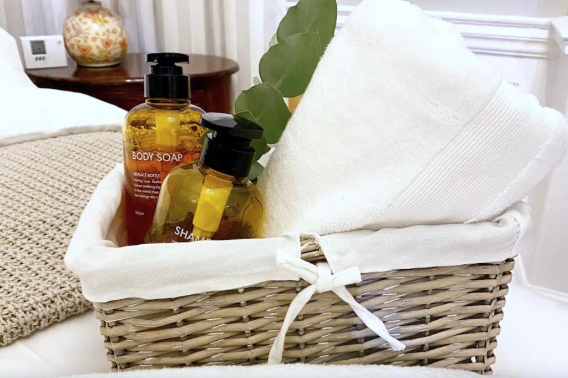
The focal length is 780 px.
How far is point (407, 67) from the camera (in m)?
0.686
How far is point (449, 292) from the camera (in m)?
0.714
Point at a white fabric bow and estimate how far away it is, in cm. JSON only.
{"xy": [324, 286], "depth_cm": 66.6}
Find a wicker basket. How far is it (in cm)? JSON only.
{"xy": [324, 325], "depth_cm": 70.2}
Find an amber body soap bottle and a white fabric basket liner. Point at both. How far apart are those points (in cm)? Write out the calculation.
Amber body soap bottle: pixel (158, 138), depth ≈ 78.7 cm
White fabric basket liner: pixel (263, 253), depth ≈ 65.9 cm
Gap across the image ≈ 15.1 cm
Depth gap = 78.7 − 65.9 = 12.8 cm
Total distance = √(gap across the image² + depth gap²) = √(15.1² + 12.8²) = 19.8 cm
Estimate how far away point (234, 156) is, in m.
0.695
